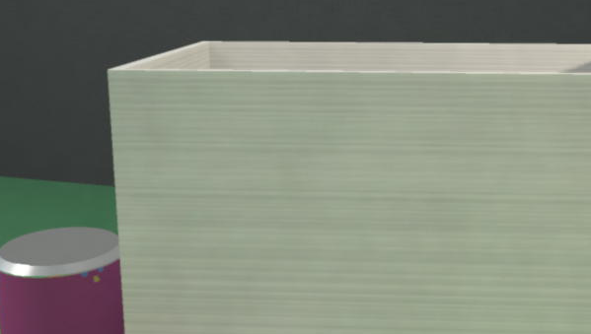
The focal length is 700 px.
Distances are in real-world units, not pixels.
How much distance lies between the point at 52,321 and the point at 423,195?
0.705 ft

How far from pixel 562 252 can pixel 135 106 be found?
0.20 metres

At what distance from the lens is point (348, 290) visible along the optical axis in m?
0.32

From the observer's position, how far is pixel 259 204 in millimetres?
310

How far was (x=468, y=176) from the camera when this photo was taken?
301mm

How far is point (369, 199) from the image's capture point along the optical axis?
1.004 ft

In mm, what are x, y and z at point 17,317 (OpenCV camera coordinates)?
(-151, 82, 386)

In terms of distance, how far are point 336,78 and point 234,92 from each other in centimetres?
4.4

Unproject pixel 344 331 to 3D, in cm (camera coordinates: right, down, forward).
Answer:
(2.3, 7.5, 32.2)

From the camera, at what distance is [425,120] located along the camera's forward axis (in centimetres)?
29.6

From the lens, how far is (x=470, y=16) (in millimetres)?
2617

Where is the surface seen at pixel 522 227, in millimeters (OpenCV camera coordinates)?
(99, 26, 304)

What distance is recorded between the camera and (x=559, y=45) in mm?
472

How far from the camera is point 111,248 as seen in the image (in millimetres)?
406

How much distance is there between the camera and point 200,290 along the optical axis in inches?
12.68
